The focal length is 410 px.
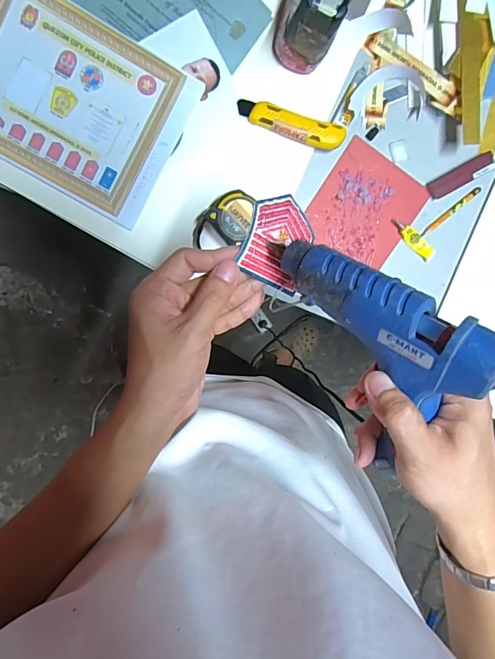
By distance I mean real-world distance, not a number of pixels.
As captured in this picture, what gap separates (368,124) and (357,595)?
1.855ft

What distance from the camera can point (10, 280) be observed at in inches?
48.78

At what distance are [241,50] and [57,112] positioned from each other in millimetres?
253

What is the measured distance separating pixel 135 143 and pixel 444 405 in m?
0.493

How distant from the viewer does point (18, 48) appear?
51.6cm

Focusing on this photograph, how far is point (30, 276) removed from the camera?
124.2 cm

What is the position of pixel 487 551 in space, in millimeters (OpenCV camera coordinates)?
(150, 139, 259)

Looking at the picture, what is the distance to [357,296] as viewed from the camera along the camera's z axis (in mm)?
248

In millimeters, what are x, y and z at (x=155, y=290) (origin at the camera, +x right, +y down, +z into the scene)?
(-65, -28, 292)

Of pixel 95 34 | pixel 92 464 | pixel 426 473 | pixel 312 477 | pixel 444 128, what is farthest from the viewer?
pixel 444 128

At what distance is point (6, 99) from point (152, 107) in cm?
18.1

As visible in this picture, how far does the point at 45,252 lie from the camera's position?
1.219 meters

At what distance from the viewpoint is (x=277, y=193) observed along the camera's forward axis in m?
0.583

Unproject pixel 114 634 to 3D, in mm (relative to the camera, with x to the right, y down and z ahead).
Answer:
(-64, 146, 199)

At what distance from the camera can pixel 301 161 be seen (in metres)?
0.581

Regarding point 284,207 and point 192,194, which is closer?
point 284,207

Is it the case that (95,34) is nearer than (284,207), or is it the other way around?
(284,207)

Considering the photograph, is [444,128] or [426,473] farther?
[444,128]

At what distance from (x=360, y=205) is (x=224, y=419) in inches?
14.85

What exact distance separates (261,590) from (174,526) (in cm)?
7.0

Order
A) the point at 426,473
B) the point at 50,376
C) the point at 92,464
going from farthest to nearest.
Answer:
the point at 50,376 > the point at 92,464 > the point at 426,473

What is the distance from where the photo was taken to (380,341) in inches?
9.78

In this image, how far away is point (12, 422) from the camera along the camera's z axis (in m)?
1.351
